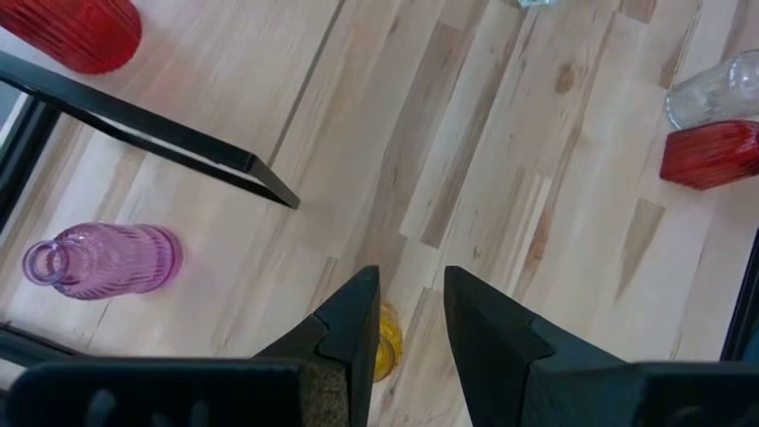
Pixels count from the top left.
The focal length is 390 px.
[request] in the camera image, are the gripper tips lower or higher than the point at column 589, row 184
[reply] Lower.
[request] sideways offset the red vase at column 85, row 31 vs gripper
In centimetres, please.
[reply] Left by 17.7 centimetres.
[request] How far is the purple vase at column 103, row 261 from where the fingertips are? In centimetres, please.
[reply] 27.9 centimetres.
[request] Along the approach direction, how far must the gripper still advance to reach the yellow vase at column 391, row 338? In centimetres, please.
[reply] 14.1 centimetres.
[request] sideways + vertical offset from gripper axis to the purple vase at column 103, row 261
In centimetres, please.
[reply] Left by 21.8 centimetres, down by 7.3 centimetres.
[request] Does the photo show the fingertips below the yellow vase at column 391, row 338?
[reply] No.
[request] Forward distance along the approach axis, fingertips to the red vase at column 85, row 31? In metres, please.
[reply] 0.140 metres.
